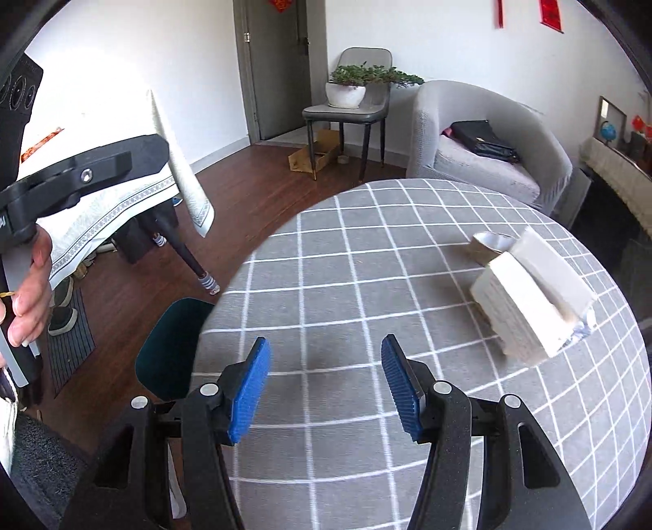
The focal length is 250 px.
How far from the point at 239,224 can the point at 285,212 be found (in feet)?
0.76

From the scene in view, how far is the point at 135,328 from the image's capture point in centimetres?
74.4

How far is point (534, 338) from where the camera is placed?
0.11 m

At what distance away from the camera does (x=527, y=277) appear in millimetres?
126

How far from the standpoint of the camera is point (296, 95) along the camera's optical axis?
2.12 meters

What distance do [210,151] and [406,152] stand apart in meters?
1.54

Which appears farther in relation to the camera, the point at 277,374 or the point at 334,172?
the point at 334,172

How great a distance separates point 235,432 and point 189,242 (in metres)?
1.20

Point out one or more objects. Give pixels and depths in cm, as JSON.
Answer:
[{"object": "box", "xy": [530, 302], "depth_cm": 11.7}, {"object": "roll", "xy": [487, 247], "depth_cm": 17.7}]

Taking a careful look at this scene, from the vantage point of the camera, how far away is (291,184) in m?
1.40

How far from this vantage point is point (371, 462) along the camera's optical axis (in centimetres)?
10.0

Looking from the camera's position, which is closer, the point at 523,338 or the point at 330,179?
the point at 523,338

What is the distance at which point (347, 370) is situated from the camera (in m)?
0.14

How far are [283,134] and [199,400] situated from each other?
2617 mm

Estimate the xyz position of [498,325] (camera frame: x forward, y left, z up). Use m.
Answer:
(0.139, -0.118, -0.035)

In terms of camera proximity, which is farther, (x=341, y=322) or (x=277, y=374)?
(x=341, y=322)

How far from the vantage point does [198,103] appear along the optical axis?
4.670 feet

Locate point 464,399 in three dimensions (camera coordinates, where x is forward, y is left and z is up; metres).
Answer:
(0.065, -0.045, -0.041)
